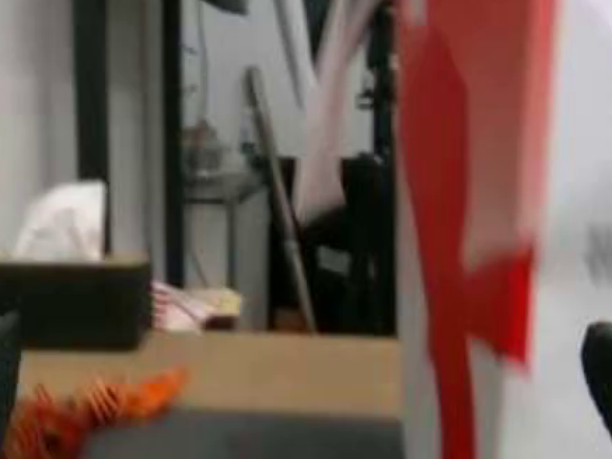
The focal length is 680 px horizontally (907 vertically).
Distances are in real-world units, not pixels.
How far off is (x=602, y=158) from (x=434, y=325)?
0.086 metres

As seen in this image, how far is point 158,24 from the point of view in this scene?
4.558 feet

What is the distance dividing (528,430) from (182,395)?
0.467 meters

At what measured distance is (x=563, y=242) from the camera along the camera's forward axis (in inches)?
8.63

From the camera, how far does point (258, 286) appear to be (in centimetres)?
250.0

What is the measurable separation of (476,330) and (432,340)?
45 millimetres

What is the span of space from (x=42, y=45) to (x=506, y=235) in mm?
898

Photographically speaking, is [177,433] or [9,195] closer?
[177,433]

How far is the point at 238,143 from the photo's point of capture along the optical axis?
2803 mm

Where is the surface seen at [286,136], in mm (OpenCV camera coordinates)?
(-88, -283, 2804)

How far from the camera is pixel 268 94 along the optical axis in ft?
9.188

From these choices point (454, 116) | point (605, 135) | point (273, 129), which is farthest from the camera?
point (273, 129)

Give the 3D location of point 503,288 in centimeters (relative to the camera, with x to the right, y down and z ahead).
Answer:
(6.2, 1.5, 22.2)

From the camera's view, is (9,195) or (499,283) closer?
(499,283)

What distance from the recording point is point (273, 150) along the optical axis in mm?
2701

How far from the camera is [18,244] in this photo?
2.720 ft

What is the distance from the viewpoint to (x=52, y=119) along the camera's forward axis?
1.005m

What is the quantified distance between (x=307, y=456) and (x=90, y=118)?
0.623 m

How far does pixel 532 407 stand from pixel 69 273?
0.632 metres

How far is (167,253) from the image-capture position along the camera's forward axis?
146.5cm

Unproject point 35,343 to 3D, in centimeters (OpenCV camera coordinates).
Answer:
(-31.6, 9.9, 75.9)

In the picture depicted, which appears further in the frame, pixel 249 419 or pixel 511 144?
pixel 249 419

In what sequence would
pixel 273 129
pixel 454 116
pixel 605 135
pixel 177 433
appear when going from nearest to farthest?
pixel 605 135 → pixel 454 116 → pixel 177 433 → pixel 273 129
